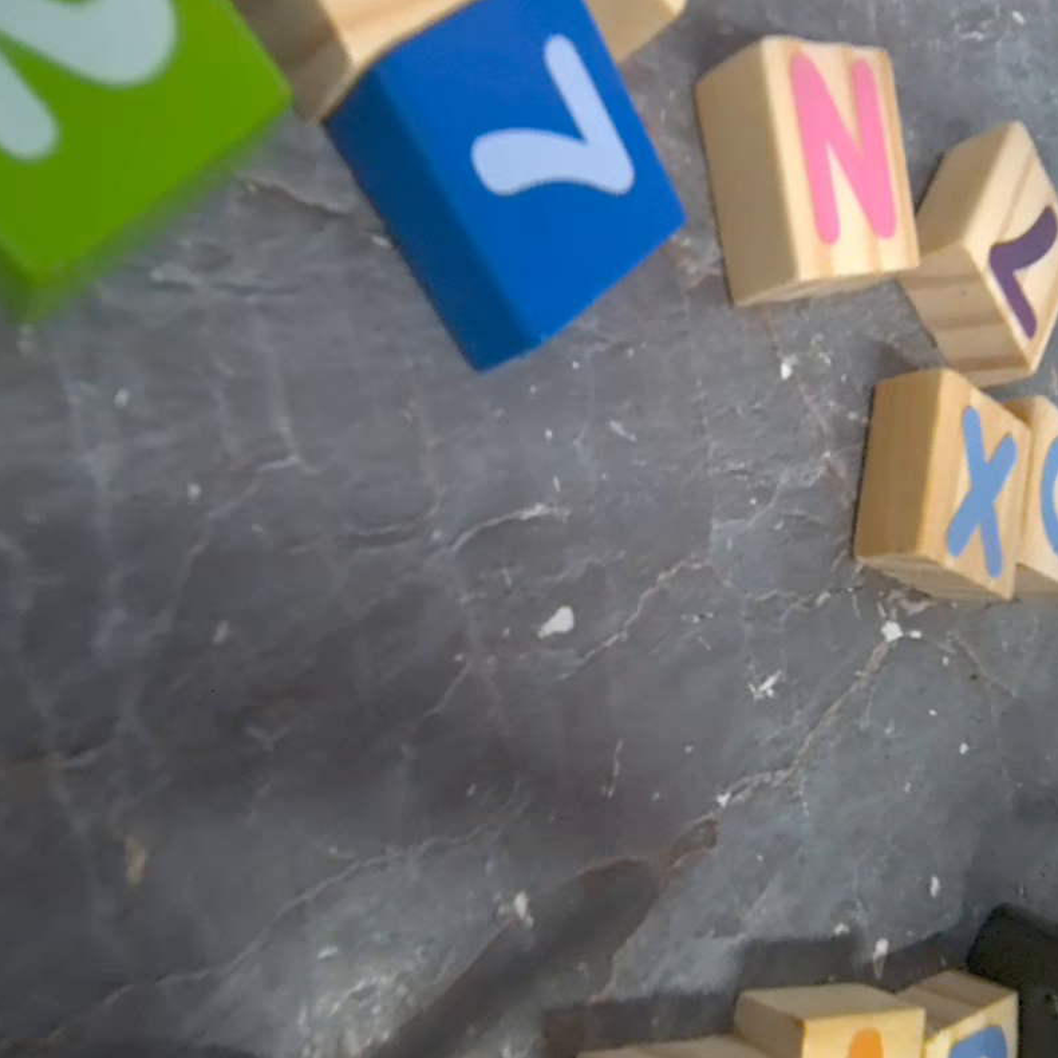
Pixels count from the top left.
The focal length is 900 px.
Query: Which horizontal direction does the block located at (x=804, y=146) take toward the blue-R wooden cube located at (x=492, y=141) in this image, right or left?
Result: Left
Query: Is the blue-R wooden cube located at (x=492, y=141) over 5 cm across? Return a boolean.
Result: False
